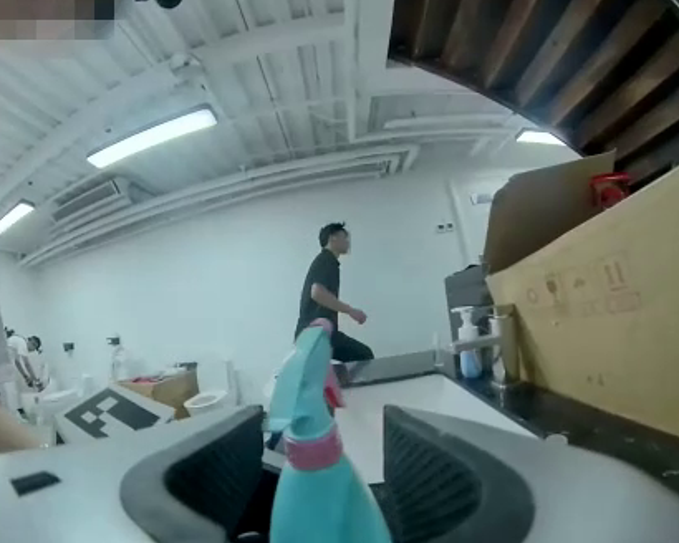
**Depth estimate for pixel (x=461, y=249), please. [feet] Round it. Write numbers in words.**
nine feet

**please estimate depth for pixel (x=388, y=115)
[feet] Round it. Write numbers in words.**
seven feet

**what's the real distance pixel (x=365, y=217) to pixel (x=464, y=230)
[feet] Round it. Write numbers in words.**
four feet

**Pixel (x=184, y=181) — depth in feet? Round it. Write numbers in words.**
nine feet

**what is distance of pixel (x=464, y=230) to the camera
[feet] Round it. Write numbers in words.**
nine feet

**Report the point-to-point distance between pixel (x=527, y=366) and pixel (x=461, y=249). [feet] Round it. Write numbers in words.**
eight feet

